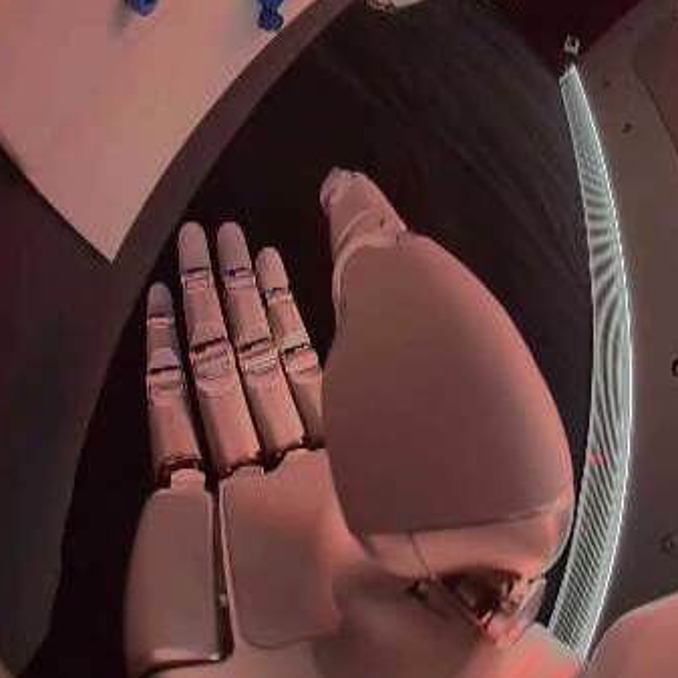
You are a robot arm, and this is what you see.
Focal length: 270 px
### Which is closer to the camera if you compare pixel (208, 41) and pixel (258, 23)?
pixel (208, 41)

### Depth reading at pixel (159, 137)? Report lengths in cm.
16.0

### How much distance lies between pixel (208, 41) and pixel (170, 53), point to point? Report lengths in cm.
4.3

